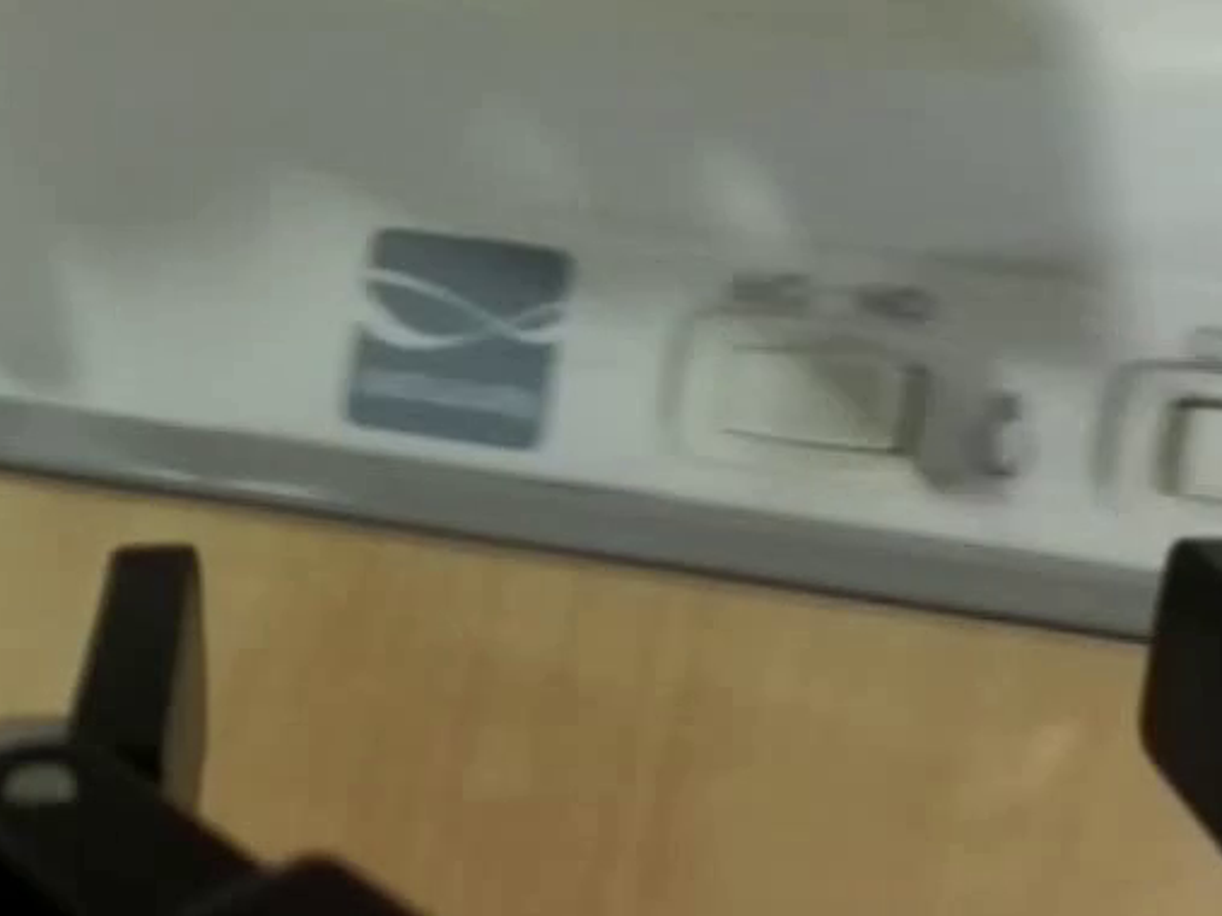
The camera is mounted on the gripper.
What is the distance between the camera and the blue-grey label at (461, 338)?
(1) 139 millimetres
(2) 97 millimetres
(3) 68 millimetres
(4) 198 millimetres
(4)
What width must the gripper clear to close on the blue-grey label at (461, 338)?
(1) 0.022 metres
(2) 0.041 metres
(1)
